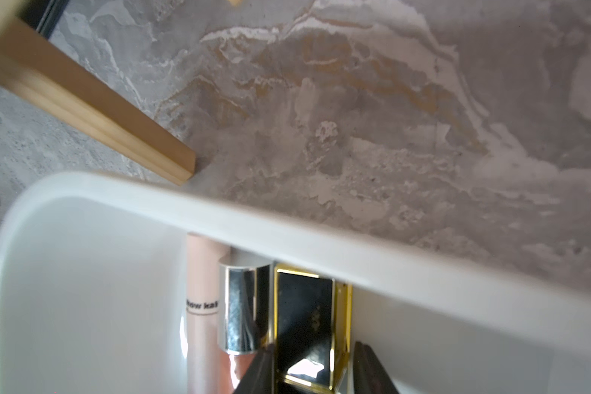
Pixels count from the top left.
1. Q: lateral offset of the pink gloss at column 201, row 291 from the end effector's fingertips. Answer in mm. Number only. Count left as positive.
54
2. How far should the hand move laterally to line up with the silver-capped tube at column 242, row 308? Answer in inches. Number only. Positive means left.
1.3
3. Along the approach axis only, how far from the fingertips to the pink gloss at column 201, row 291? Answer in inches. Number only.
0.8
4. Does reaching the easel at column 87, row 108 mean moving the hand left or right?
left
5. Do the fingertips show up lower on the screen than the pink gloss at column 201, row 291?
yes
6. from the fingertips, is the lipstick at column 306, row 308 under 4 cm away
yes
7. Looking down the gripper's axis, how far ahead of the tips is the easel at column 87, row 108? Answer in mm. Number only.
25
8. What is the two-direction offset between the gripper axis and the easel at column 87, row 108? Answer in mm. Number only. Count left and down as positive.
[79, -81]
